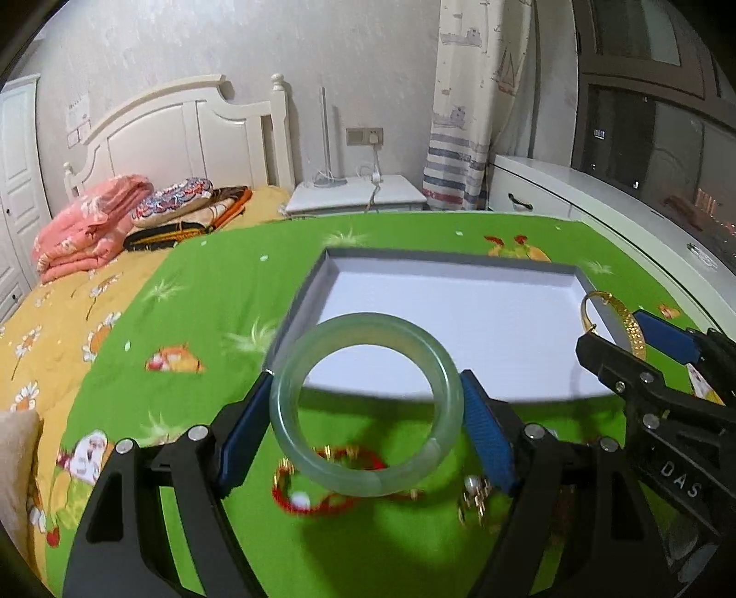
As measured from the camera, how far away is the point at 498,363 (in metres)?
0.206

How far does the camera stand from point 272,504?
0.424 feet

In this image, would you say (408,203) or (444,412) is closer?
(444,412)

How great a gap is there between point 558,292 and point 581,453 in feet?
0.882

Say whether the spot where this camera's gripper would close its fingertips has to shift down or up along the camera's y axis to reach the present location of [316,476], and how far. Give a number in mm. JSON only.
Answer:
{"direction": "down", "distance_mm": 26}

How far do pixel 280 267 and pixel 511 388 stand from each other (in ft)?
0.919

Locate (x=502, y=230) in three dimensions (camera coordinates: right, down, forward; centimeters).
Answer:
(21.4, -11.5, 40.7)

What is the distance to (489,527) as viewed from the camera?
11.2cm

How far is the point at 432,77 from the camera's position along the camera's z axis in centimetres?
101.3

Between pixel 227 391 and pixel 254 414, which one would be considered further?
pixel 227 391

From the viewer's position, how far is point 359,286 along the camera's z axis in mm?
291

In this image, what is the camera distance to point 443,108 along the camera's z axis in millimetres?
897

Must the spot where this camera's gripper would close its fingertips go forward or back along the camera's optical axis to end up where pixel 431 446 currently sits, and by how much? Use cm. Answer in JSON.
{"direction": "back", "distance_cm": 4.1}

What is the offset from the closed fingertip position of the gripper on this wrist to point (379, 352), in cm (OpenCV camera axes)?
(1.0, 0.4, 9.0)

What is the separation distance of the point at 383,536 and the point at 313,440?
0.076m

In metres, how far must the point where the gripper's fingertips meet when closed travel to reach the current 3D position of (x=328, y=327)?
0.031

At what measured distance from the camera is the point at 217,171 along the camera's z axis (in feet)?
3.797

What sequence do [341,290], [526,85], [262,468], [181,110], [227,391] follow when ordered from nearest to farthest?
[262,468] < [227,391] < [341,290] < [526,85] < [181,110]

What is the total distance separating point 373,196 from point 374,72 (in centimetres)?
66.4

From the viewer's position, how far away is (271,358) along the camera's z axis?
182 millimetres

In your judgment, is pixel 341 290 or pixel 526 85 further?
pixel 526 85

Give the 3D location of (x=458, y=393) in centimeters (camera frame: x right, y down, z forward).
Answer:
(3.5, 3.5, 10.2)

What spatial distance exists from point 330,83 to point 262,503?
56.11 inches

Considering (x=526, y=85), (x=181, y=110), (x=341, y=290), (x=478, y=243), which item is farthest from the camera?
(x=181, y=110)

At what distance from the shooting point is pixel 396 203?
100.5 cm

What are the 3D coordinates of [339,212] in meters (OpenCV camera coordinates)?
(-0.101, -0.331, 1.004)

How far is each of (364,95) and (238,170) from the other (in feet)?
2.293
